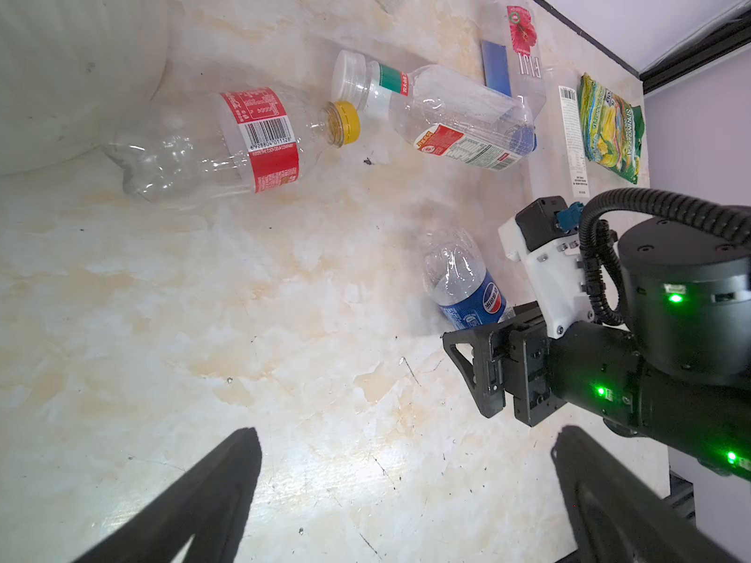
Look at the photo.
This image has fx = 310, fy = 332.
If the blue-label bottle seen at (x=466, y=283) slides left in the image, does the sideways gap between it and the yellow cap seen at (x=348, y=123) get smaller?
yes
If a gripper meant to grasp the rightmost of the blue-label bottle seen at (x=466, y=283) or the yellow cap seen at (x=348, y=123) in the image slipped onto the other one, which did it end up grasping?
the yellow cap
